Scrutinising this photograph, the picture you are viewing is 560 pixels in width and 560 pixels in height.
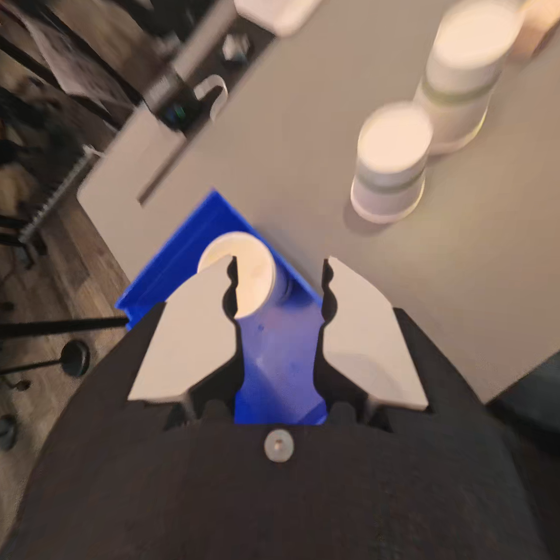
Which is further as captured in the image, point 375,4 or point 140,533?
point 375,4

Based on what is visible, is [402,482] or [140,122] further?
[140,122]

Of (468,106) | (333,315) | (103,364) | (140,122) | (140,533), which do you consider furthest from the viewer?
(140,122)

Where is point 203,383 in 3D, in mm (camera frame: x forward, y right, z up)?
(65, -20, -27)

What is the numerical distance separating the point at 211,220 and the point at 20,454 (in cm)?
255.2

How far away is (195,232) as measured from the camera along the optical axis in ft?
1.078

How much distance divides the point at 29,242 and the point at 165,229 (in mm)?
2201

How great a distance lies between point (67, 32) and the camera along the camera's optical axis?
0.885 m

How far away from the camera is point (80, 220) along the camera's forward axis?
1.714 metres

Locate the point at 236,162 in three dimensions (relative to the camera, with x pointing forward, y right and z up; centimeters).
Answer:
(41.4, -7.5, 20.0)

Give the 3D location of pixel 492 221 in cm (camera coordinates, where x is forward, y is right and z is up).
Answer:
(28.3, 24.8, 6.9)

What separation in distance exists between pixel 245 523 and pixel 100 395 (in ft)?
0.149

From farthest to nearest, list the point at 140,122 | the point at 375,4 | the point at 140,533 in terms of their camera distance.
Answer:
1. the point at 140,122
2. the point at 375,4
3. the point at 140,533

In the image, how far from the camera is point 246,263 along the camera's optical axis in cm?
25.5

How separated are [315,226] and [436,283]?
17.2 centimetres

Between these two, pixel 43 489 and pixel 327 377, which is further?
pixel 327 377

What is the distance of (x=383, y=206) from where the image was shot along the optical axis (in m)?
0.290

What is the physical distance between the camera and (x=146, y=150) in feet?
1.608

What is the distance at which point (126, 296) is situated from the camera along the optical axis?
0.335 m

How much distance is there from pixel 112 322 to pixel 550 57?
141.3cm

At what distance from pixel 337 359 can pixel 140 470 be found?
2.02 inches

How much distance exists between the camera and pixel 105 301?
1558 mm

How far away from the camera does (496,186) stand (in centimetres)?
28.4
